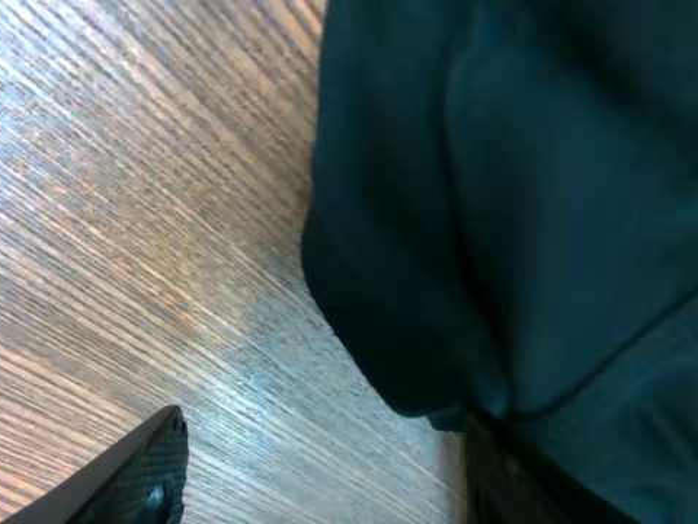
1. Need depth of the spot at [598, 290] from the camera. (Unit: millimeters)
Maybe 118 mm.
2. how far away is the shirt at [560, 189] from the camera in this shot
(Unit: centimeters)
Looks like 10 cm.
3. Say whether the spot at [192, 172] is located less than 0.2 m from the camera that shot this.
yes
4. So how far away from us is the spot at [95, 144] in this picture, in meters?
Approximately 0.08 m.
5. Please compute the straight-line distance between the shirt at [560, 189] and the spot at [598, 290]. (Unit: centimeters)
It comes to 3 cm.
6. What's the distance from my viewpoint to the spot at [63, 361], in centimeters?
Maybe 10 cm.
